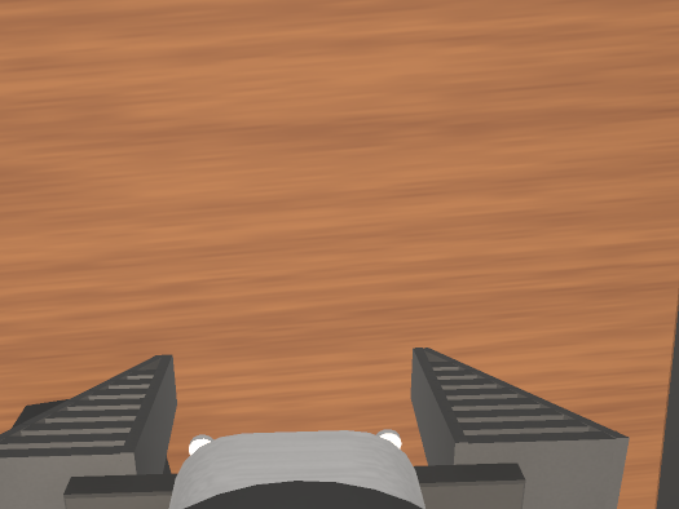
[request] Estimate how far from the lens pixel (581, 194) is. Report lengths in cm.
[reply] 28 cm
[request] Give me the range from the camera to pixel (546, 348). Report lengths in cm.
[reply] 31 cm
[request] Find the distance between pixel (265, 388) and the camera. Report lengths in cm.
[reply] 31 cm
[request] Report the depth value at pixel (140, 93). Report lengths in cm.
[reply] 26 cm
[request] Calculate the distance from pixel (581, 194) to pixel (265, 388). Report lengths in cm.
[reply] 16 cm
